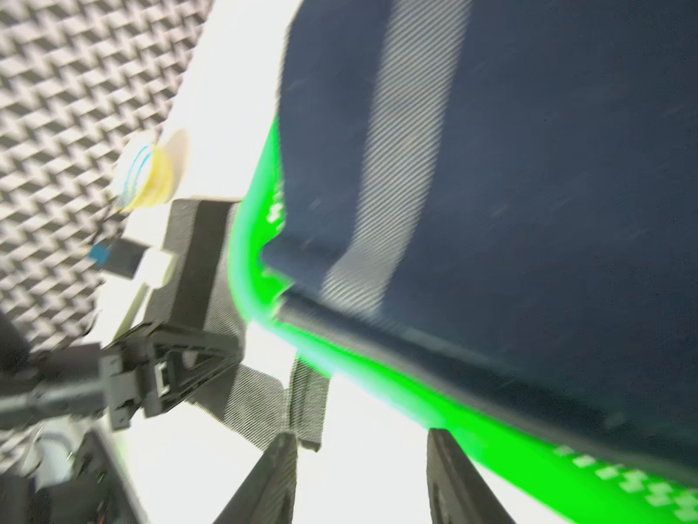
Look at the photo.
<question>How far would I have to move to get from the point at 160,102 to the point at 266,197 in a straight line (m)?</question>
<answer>0.498</answer>
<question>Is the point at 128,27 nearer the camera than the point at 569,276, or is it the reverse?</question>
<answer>point at 569,276</answer>
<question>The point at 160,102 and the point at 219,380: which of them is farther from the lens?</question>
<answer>point at 160,102</answer>
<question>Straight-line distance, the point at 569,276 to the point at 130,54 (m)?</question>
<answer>0.667</answer>
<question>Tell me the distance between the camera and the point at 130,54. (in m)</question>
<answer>0.477</answer>
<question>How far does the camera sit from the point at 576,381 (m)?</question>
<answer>0.113</answer>
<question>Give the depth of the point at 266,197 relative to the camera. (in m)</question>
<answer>0.198</answer>
